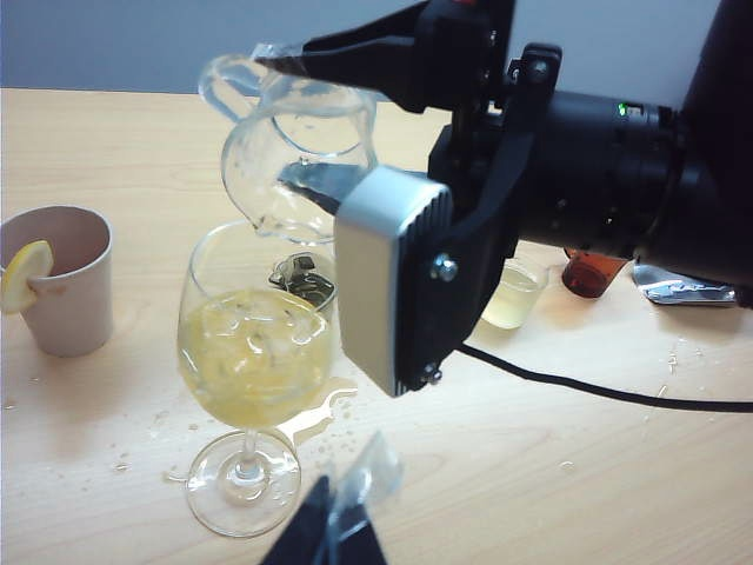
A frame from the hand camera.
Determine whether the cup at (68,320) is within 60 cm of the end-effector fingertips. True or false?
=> True.
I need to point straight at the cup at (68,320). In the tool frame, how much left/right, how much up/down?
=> 21.4 cm left, then 12.4 cm down.
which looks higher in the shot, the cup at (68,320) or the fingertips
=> The cup at (68,320).
